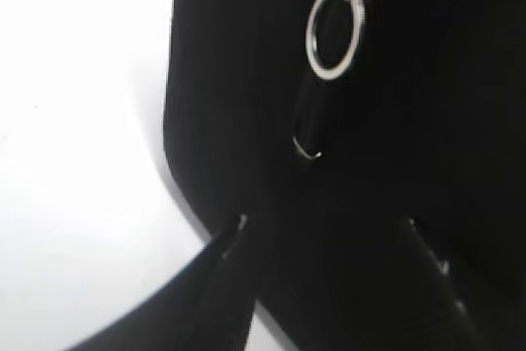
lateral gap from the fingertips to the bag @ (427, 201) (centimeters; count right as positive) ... 2.4
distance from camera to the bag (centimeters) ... 11.6
